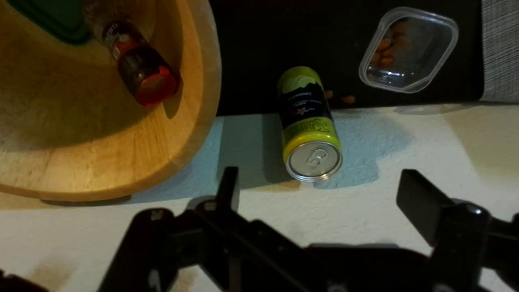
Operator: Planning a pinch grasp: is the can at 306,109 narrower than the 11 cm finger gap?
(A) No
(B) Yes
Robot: (B) Yes
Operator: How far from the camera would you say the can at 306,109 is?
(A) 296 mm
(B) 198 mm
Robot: (A) 296 mm
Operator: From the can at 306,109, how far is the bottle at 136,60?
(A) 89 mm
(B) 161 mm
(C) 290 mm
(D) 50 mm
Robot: (B) 161 mm
